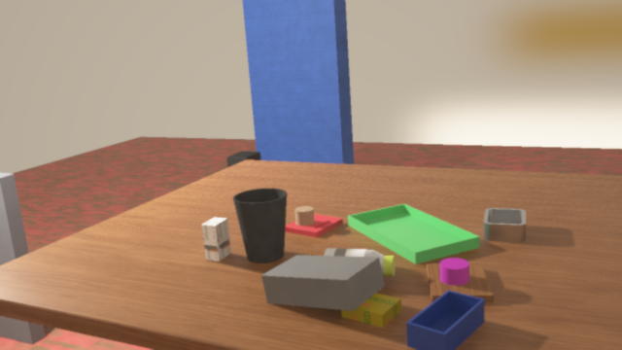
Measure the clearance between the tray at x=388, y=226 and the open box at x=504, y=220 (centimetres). 3.0
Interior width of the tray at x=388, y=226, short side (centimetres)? 12.0
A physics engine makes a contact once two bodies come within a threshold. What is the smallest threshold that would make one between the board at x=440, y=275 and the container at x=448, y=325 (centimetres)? 2.7
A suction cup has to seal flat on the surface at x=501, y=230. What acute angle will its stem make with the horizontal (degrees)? 0
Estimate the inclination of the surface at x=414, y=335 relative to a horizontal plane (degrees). 90
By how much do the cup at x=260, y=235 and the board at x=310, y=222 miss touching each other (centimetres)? 7.9
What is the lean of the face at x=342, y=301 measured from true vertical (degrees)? 0
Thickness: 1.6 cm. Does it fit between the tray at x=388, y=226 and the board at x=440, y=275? yes
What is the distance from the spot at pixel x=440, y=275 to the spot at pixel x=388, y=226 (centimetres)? 27.3
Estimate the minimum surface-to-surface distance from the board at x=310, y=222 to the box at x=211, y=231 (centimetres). 12.9
